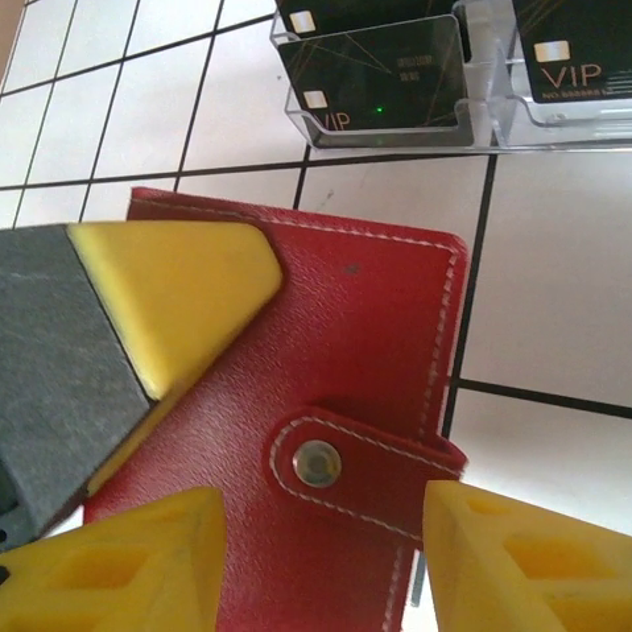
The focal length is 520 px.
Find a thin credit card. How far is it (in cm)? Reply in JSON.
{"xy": [395, 77], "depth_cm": 21.7}
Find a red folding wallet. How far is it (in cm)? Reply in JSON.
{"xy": [342, 362], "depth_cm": 10.6}
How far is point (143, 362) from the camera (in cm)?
9.0
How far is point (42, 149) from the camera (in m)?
0.443
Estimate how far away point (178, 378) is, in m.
0.092
